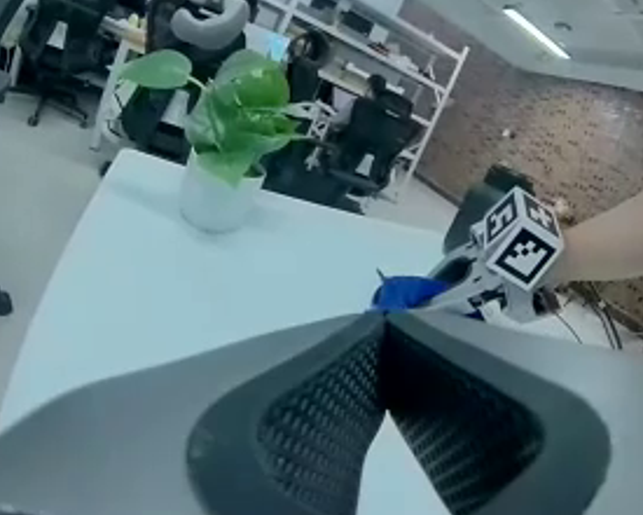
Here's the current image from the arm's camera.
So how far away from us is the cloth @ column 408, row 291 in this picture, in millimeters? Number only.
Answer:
451
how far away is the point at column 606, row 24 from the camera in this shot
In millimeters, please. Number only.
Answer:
2589
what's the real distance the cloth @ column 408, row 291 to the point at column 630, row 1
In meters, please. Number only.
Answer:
3.823
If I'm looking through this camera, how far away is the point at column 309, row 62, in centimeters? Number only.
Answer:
135.6
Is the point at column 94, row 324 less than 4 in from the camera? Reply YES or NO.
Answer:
NO.
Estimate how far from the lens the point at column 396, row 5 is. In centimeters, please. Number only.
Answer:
394.5
